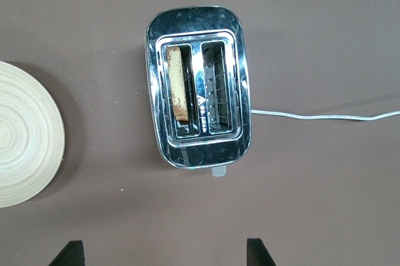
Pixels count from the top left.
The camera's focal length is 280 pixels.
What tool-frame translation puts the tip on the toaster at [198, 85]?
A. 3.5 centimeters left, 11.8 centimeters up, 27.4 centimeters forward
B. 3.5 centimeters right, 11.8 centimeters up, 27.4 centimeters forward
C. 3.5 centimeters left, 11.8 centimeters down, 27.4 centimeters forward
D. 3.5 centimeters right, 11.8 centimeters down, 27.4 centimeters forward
B
